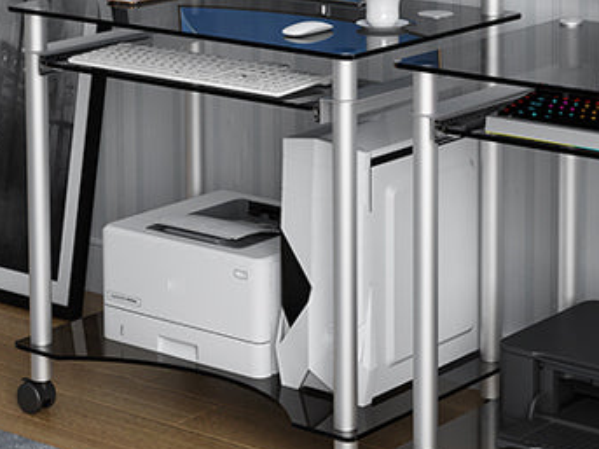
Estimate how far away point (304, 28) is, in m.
3.377
